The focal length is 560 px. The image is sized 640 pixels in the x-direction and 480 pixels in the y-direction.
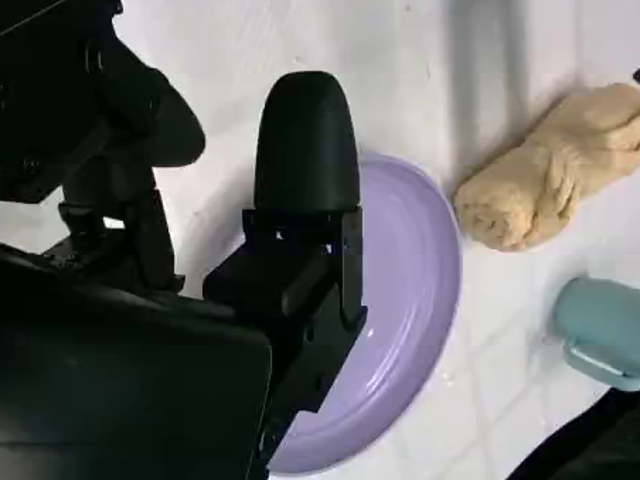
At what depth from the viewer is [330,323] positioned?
11.7 cm

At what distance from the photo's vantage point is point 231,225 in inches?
11.85

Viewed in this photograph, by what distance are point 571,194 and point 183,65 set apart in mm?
273

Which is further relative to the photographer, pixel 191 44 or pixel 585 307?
pixel 585 307

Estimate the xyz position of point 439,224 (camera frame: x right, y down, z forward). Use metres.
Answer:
(0.080, -0.011, 0.380)

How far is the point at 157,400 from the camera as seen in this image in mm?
69

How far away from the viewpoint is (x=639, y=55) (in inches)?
20.27

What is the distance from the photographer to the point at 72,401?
6.1 centimetres

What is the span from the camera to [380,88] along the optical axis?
34.2cm

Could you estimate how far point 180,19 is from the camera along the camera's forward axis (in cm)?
25.5

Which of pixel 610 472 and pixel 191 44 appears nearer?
pixel 191 44

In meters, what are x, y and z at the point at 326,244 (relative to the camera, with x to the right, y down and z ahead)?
(0.001, 0.001, 0.122)

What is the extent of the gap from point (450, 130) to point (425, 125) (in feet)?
0.087

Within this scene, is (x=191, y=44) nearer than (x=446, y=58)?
Yes

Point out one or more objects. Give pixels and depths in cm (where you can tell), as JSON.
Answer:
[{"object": "lavender plate", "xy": [425, 296], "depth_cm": 40.5}, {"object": "teal mug", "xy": [630, 329]}, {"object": "rolled beige towel", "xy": [560, 166], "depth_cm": 38.3}]

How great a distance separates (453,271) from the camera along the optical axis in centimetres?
39.5

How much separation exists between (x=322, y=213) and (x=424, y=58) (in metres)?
0.271
